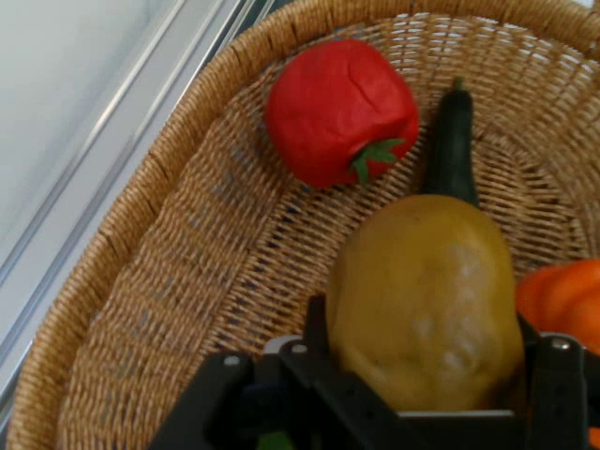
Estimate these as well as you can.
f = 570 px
> How far does the red pepper at pixel (341,108) lie from the point of view of this shot? Roughly is fine. Reply in plain English.
The camera is 27 centimetres from the red pepper at pixel (341,108).
> Depth of the point at (422,151) minus depth of the point at (348,381)? Roughly is fine. Reply in plain English.
Around 21 centimetres deeper.
> Between the yellow-brown fruit at pixel (427,305) and the dark green cucumber at pixel (453,141), which is at greater depth? Reply in plain English.
The more distant is the dark green cucumber.
> So how far away from us is the point at (229,39) in this picture? Roughly is fine. Reply in plain English.
Depth: 43 centimetres.
> What's the camera's distance to the orange pepper at pixel (562,301)? Roughly is fine. Reply in plain English.
It's about 22 centimetres away.
